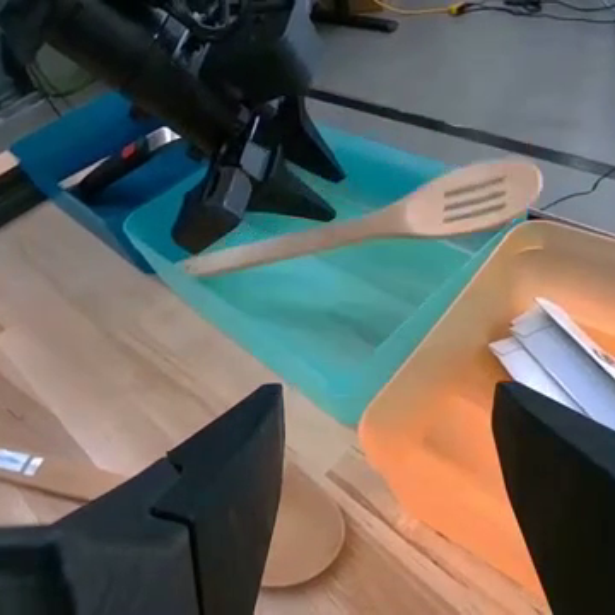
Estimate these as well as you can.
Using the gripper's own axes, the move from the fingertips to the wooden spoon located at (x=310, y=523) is 30 mm left, 156 mm down and 142 mm forward.
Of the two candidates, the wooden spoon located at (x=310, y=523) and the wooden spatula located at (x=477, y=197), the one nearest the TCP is the wooden spoon.
